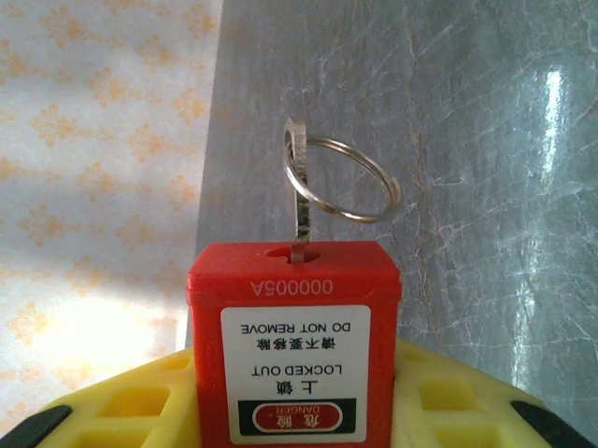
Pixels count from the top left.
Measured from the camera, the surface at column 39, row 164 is 51.6 centimeters away.
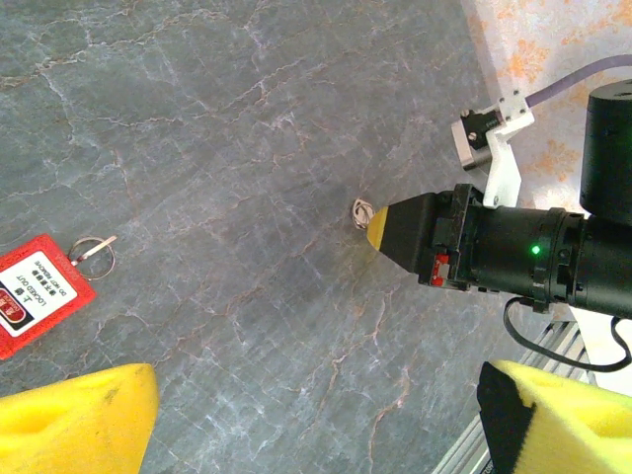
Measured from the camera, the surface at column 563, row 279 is 21.7 centimeters away.
